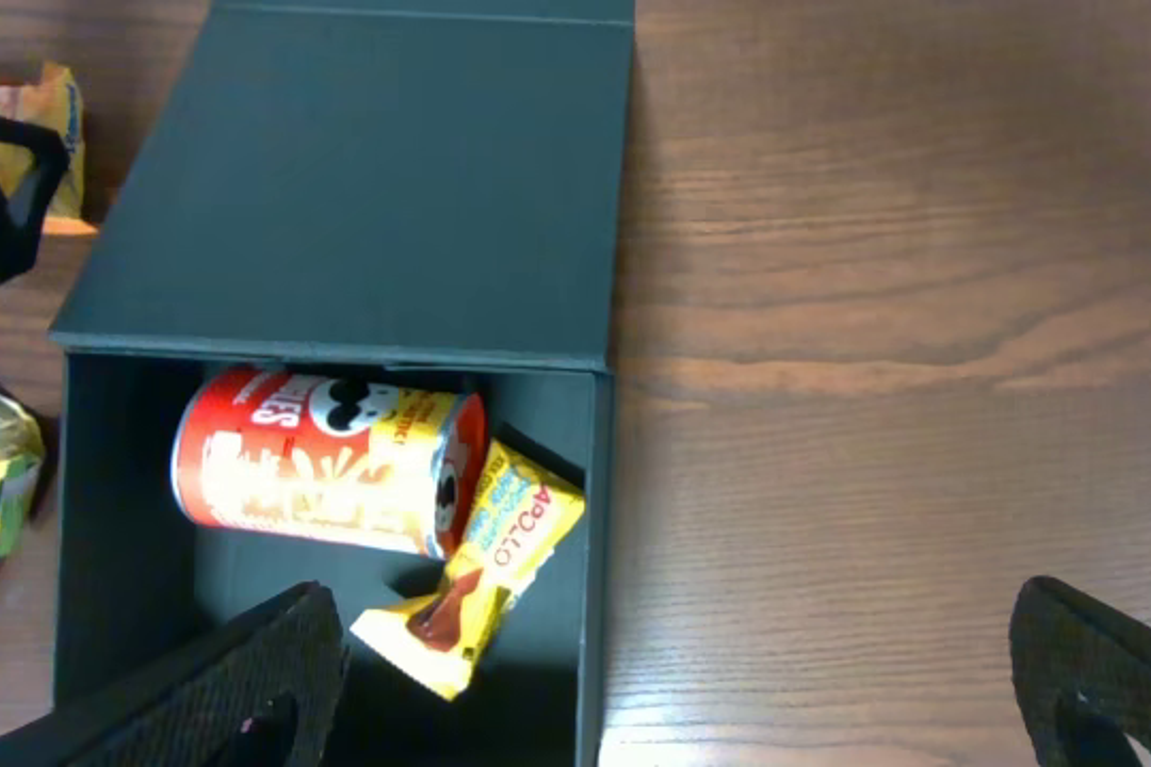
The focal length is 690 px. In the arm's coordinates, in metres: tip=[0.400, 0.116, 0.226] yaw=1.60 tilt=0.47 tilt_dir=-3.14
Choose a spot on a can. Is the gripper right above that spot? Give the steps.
Can: pixel (322, 459)
Where the gripper would land: (661, 472)
Offset right in the image ≈ -0.128 m
Offset up in the image ≈ 0.012 m
Image right, in the arm's axes = (cos(yaw), sin(yaw)) = (cos(1.60), sin(1.60)) = (-0.029, 1.000)
Image up, in the arm's axes = (-sin(yaw), cos(yaw)) = (-1.000, -0.029)
Move = offset right * image right + offset up * image up = -0.128 * (-0.029, 1.000) + 0.012 * (-1.000, -0.029) = (-0.008, -0.128) m
New position = tip + move = (0.400, 0.116) + (-0.008, -0.128) = (0.392, -0.012) m
Length of the move = sqrt((-0.008)^2 + (-0.128)^2) = 0.128 m
Lined up (within 0.02 m)? 0.128 >= 0.02, so no
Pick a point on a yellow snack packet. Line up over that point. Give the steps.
Yellow snack packet: pixel (427, 631)
Where the gripper would land: (661, 472)
Offset right in the image ≈ -0.102 m
Offset up in the image ≈ -0.066 m
Image right, in the arm's axes = (cos(yaw), sin(yaw)) = (cos(1.60), sin(1.60)) = (-0.029, 1.000)
Image up, in the arm's axes = (-sin(yaw), cos(yaw)) = (-1.000, -0.029)
Move = offset right * image right + offset up * image up = -0.102 * (-0.029, 1.000) + (-0.066) * (-1.000, -0.029) = (0.069, -0.100) m
New position = tip + move = (0.400, 0.116) + (0.069, -0.100) = (0.469, 0.016) m
Length of the move = sqrt(0.069^2 + (-0.100)^2) = 0.121 m
Already lined up (within 0.02 m)? 0.121 >= 0.02, so no
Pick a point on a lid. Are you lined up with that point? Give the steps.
Lid: pixel (365, 211)
Where the gripper would land: (661, 472)
Offset right in the image ≈ -0.119 m
Offset up in the image ≈ 0.109 m
Image right, in the arm's axes = (cos(yaw), sin(yaw)) = (cos(1.60), sin(1.60)) = (-0.029, 1.000)
Image up, in the arm's axes = (-sin(yaw), cos(yaw)) = (-1.000, -0.029)
Move = offset right * image right + offset up * image up = -0.119 * (-0.029, 1.000) + 0.109 * (-1.000, -0.029) = (-0.106, -0.122) m
New position = tip + move = (0.400, 0.116) + (-0.106, -0.122) = (0.294, -0.006) m
Length of the move = sqrt((-0.106)^2 + (-0.122)^2) = 0.162 m
Lined up (within 0.02 m)? 0.162 >= 0.02, so no
